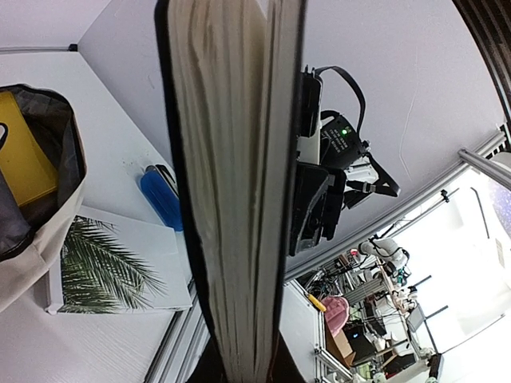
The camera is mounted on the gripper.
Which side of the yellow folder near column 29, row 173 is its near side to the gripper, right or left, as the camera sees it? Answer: Right.
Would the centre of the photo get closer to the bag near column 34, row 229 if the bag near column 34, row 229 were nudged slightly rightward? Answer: Yes.
